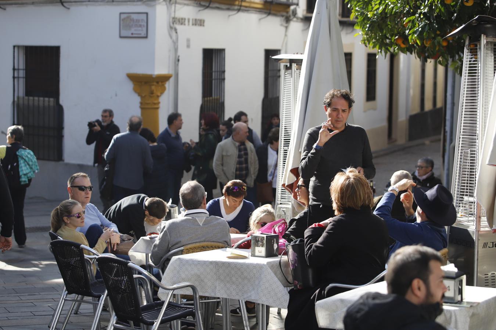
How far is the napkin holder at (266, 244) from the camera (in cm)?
994.7
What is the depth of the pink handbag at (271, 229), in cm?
1144.0
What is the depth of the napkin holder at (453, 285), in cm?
754.9
